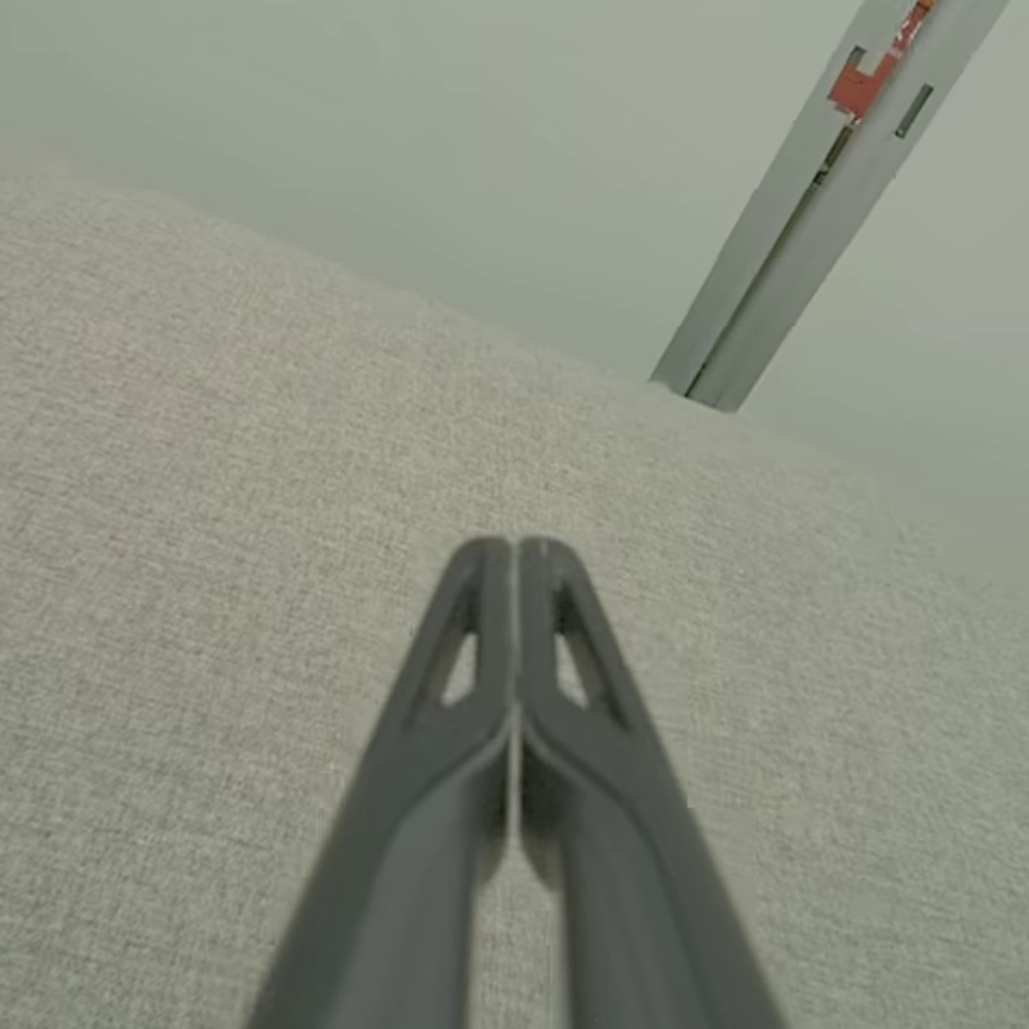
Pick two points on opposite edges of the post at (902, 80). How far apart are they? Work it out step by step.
Actual span ≈ 8.5 cm
Opposite edges: (839, 43), (948, 108)
Apparent span = √((948 - 839)² + (108 - 43)²) = 127 px
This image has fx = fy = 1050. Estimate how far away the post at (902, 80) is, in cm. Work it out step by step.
Depth = focal length · actual span / apparent span = 1050 · 8.5 / 127 = 70.3 cm
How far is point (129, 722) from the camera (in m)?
0.219
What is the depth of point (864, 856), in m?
0.271
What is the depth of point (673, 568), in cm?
33.8
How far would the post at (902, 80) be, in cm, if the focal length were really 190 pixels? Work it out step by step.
Depth = focal length · actual span / apparent span = 190 · 8.5 / 127 = 12.7 cm
